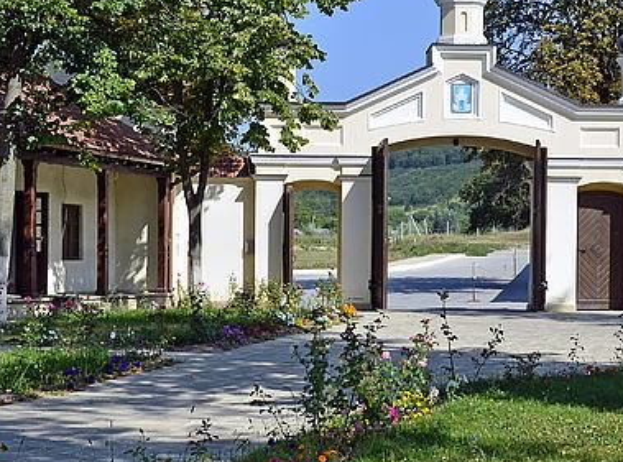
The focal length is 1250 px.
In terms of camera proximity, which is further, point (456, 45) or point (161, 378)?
point (456, 45)

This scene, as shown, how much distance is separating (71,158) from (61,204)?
249 cm

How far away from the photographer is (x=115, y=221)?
2813 cm

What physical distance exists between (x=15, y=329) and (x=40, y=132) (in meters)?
2.87

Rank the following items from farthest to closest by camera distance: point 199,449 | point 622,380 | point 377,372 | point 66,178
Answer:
point 66,178 → point 622,380 → point 377,372 → point 199,449

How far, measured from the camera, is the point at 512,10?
3849cm

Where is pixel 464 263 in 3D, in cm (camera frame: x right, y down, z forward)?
(673, 146, 5511)

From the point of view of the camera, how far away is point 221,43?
19967 mm

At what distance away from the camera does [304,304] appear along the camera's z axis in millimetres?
22915

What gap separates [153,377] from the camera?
42.7 feet

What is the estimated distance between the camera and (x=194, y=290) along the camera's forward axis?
2236 cm

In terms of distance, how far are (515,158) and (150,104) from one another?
23061mm

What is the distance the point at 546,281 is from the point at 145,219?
9.15 meters

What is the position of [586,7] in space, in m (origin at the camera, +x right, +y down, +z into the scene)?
(8.02, -6.51, 37.12)

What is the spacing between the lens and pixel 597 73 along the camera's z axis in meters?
36.0

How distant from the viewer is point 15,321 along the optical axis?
58.8ft

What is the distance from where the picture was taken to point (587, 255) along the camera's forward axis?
88.5ft

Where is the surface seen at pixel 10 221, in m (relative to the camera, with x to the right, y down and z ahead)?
(-4.17, -0.13, 17.43)

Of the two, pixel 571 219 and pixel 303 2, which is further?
pixel 571 219

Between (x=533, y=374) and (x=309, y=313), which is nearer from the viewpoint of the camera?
(x=533, y=374)

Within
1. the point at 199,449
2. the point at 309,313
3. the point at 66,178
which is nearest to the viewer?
the point at 199,449

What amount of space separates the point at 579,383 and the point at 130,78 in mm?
8983

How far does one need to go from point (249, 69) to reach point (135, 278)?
922cm
